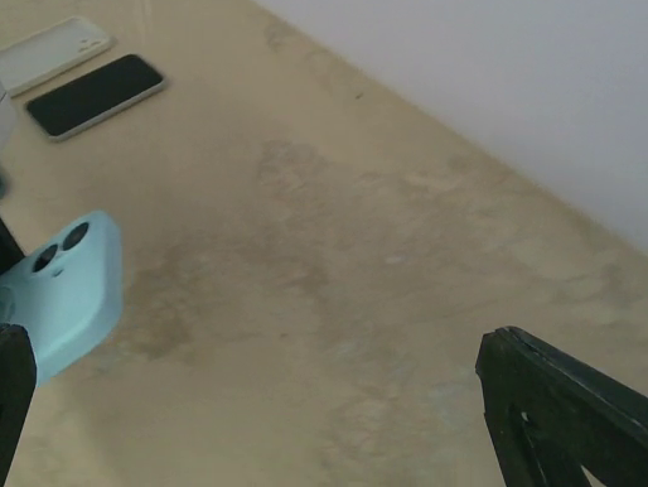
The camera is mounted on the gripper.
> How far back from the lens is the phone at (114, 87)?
around 55.2 cm
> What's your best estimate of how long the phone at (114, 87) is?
around 14.5 cm
